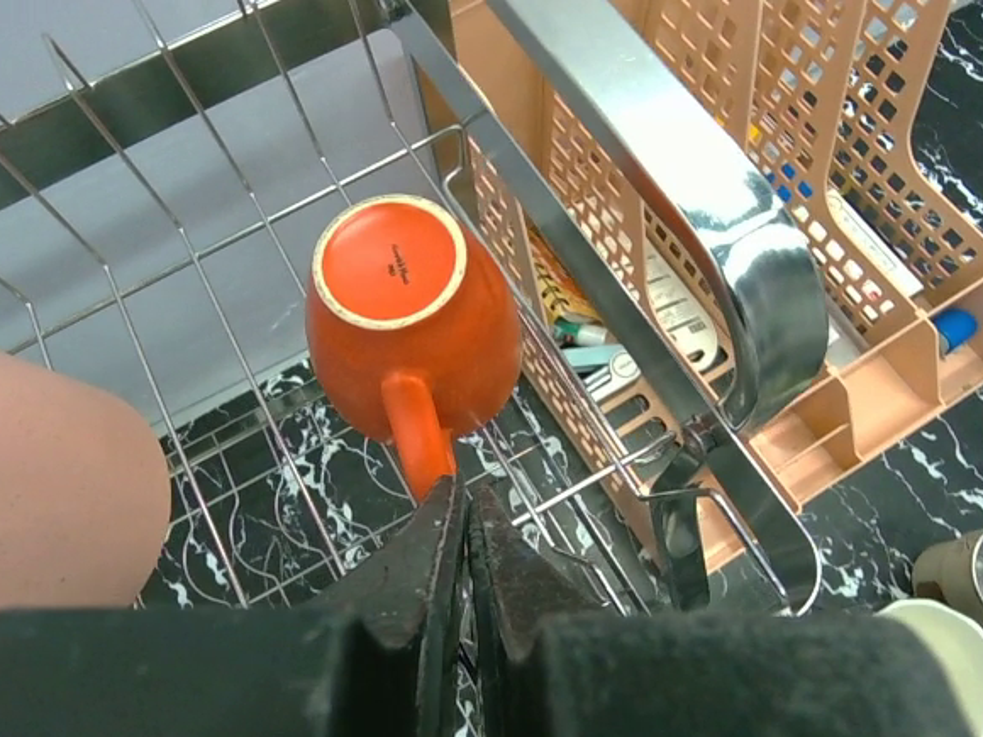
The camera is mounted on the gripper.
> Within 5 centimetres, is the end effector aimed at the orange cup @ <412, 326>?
Yes.
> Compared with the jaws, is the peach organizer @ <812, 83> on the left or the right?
Right.
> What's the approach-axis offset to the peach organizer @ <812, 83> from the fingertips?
About 0.377 metres.
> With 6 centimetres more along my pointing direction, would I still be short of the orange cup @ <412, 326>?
No.
